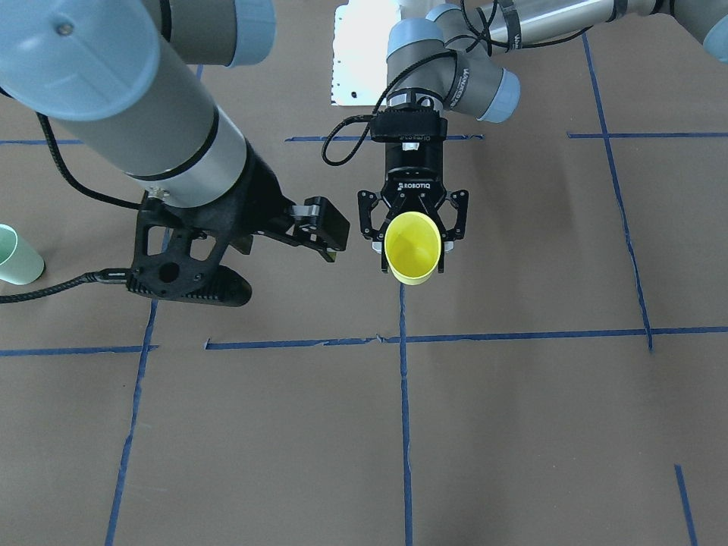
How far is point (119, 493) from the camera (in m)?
0.73
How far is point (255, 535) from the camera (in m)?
0.71
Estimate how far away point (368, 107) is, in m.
1.02
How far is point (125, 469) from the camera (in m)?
0.74
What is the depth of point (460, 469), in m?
0.76
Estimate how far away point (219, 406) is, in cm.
78.1
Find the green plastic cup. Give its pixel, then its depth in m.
(3, 252), 0.821 m
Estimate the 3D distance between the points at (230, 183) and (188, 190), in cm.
2.8
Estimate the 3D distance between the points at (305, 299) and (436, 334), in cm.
22.0
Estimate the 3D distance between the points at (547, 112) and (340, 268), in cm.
51.8
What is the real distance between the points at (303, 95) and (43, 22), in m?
0.84
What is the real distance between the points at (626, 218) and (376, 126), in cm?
54.9
